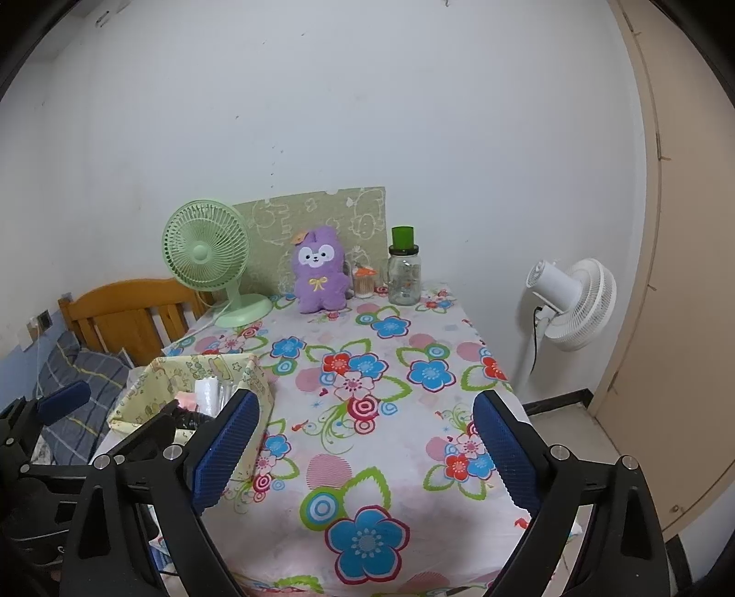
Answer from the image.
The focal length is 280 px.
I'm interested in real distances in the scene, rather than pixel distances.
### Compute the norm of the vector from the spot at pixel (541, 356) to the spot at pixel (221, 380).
Approximately 109.5 cm.

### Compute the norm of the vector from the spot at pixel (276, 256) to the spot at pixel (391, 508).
Approximately 70.2 cm.

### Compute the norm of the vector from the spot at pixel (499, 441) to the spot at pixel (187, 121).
Approximately 96.0 cm.

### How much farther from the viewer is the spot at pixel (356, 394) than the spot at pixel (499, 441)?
Approximately 34.4 cm.

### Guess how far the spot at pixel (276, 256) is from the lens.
Approximately 77.5 cm.

